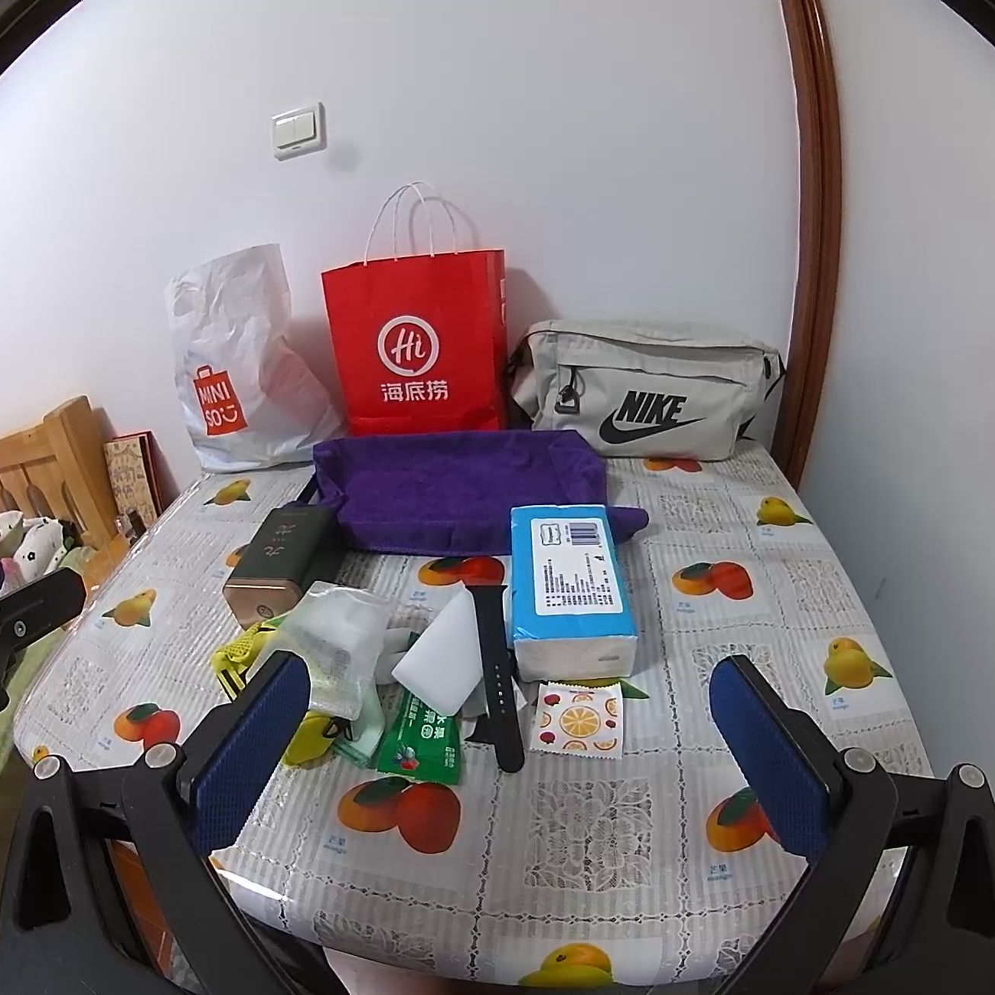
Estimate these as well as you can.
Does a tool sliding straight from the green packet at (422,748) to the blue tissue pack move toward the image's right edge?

Yes.

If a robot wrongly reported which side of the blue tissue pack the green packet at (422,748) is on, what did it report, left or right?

Right.

